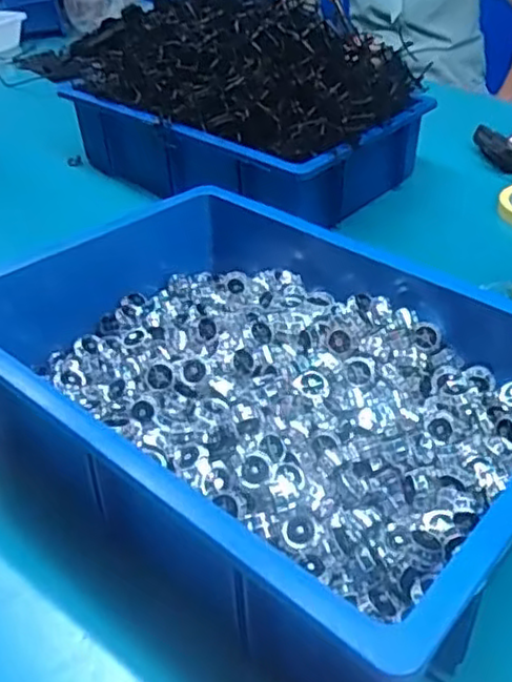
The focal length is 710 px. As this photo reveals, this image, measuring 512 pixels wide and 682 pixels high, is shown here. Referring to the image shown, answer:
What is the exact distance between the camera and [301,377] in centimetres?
53.7

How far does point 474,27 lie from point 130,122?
1.053 m

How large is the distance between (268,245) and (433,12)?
1192 mm

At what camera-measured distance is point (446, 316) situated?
588 millimetres

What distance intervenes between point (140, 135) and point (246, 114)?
203 mm

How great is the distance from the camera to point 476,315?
573mm

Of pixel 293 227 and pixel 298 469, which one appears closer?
pixel 298 469

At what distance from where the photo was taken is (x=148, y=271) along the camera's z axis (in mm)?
735

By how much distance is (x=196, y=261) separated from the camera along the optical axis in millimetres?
729

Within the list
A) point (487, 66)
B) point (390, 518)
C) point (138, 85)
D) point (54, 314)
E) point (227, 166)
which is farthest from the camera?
point (487, 66)

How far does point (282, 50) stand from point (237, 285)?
0.375 meters

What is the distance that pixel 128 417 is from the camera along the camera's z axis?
52.9cm

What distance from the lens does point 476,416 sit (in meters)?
0.528

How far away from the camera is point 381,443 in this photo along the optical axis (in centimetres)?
49.9

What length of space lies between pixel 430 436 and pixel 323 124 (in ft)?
1.445

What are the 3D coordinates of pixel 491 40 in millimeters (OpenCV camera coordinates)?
(570, -727, 1609)

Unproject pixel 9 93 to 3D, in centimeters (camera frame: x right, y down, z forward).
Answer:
(-53.8, -54.7, 155.9)

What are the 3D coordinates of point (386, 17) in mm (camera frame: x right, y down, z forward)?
(307, -766, 1587)

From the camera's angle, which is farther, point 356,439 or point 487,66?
point 487,66

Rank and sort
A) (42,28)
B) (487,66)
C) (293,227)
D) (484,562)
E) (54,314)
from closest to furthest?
(484,562)
(293,227)
(54,314)
(487,66)
(42,28)

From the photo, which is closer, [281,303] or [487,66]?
[281,303]

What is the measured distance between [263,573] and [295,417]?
0.165 meters

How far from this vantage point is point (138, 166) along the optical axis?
39.69 inches
